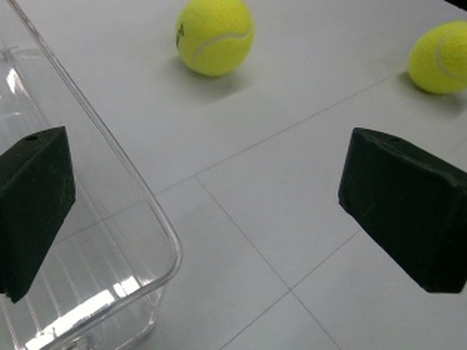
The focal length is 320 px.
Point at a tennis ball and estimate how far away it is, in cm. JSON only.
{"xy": [454, 54], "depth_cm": 28.5}
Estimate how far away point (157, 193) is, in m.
0.20
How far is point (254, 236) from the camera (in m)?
0.20
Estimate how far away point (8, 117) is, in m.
0.22
